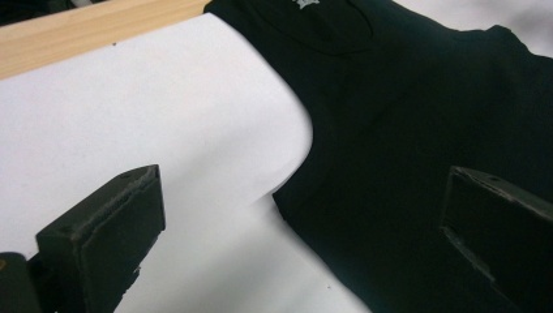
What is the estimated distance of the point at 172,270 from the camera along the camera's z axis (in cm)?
15.0

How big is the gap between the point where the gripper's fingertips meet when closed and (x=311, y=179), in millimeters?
78

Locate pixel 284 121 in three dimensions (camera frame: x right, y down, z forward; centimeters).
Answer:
(0.8, -2.6, 21.8)

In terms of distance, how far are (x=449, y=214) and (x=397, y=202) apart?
0.359 feet

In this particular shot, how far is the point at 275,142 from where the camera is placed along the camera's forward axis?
20.6 cm

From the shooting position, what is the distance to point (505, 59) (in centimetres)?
30.5

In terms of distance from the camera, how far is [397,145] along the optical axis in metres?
0.218

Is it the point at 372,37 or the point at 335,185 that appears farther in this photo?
the point at 372,37

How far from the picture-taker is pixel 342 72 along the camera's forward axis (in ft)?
0.835

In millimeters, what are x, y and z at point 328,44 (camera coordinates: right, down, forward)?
(51, -108, 274)

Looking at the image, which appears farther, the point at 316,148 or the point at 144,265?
the point at 316,148

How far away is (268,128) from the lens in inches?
8.35

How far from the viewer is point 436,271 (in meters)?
0.169

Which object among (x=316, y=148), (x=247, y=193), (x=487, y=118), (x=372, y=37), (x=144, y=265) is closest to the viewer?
(x=144, y=265)

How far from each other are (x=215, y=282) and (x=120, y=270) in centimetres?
9.4

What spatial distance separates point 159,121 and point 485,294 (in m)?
0.235

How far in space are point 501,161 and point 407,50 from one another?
140 mm

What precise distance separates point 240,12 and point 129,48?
0.364 ft

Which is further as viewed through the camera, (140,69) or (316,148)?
(140,69)

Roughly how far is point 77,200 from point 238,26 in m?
0.200

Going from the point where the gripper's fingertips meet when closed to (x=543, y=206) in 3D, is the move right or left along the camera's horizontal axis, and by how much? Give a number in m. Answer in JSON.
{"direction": "right", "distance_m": 0.051}

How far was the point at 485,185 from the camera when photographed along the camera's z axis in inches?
2.93

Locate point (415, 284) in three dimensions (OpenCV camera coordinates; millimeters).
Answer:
(82, 75, 163)

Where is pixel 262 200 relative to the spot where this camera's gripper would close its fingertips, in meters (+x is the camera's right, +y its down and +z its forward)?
(-0.019, 0.021, 0.067)

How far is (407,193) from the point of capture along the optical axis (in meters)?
0.196

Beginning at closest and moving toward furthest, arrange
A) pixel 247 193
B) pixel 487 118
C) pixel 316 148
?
pixel 247 193, pixel 316 148, pixel 487 118

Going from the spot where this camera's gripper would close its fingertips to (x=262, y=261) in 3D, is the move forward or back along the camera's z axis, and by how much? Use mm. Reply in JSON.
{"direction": "forward", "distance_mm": 47}
